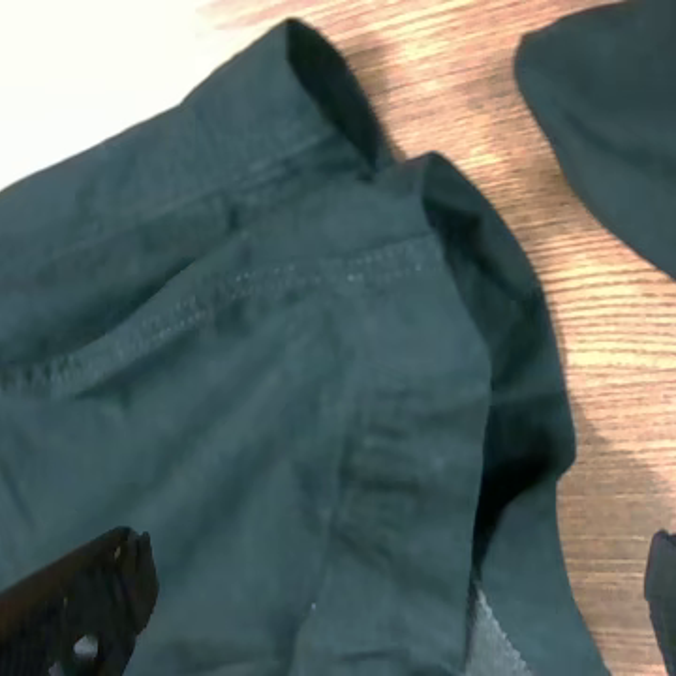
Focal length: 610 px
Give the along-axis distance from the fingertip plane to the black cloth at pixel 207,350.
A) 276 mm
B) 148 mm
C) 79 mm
B
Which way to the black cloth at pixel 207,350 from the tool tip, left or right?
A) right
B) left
B
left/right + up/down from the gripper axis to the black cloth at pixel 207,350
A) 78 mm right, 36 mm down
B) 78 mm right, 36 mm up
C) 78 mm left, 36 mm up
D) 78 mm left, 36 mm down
D
